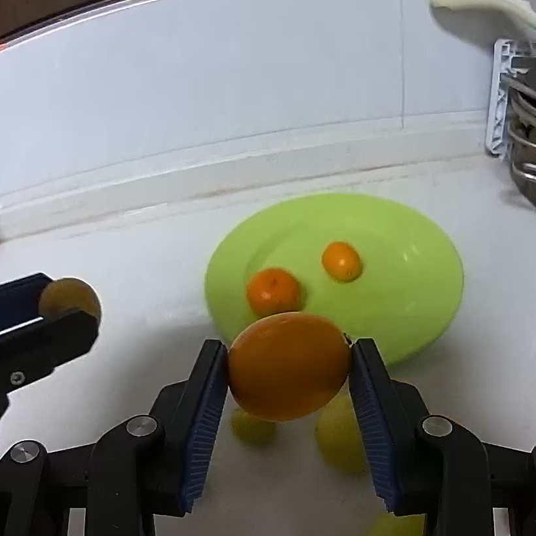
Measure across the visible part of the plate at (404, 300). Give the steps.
Actual size ≈ 22.5 cm
Edge pixels: (211, 257), (462, 290)
Size in the image = √((462 − 211)² + (290 − 257)²) = 253 px
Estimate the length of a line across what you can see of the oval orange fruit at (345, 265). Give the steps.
Actual size ≈ 3.7 cm
Edge pixels: (326, 246), (357, 277)
Size in the image = √((357 − 326)² + (277 − 246)²) = 44 px
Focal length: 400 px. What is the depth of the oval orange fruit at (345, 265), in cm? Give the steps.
Depth = focal length × actual size / size in the image = 400 × 3.7 / 44 = 33.6 cm
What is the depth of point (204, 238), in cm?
42.9
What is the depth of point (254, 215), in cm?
41.6
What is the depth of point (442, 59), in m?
0.446
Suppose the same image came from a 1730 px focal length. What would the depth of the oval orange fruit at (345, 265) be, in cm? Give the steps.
Depth = focal length × actual size / size in the image = 1730 × 3.7 / 44 = 145.5 cm
